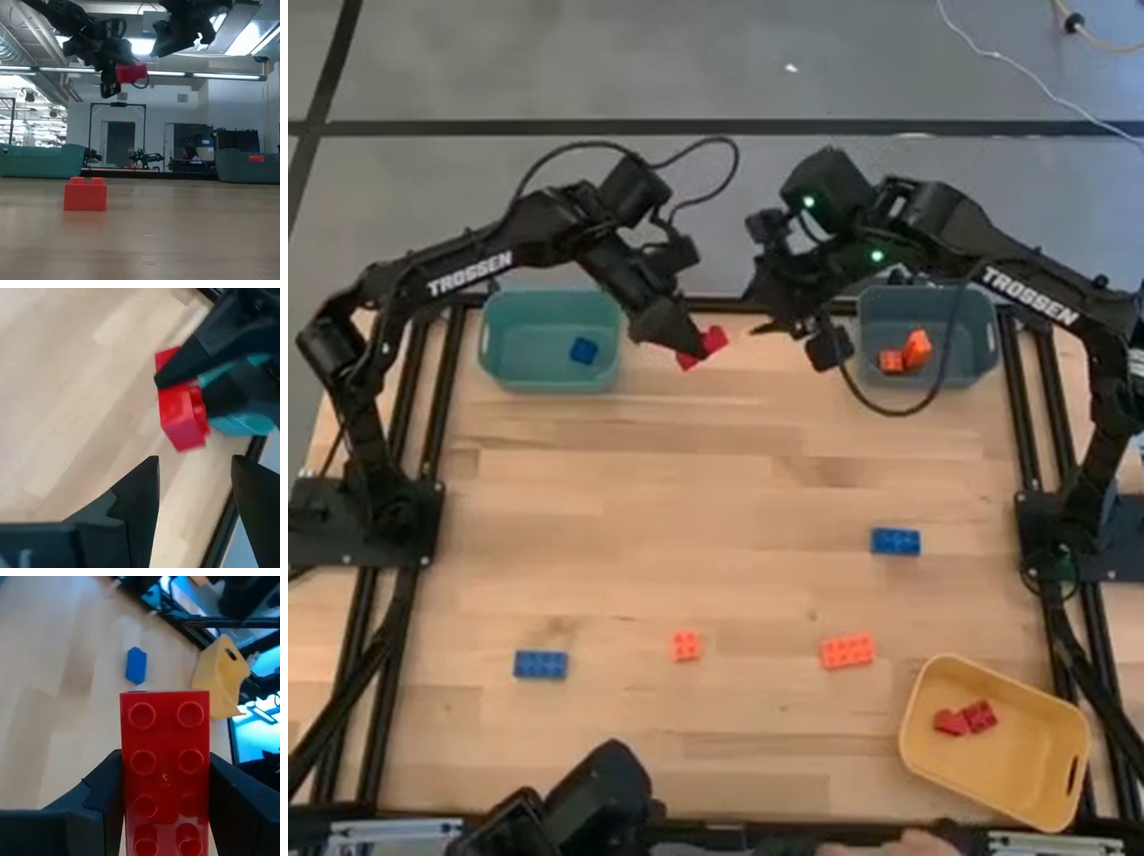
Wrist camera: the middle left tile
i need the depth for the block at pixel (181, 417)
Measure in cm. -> Roughly 13.9 centimeters.
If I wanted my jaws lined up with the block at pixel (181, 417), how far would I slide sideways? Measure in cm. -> It's 0.5 centimeters to the left.
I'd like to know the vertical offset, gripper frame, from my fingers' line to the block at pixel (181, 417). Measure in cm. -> You need 1.3 centimeters up.
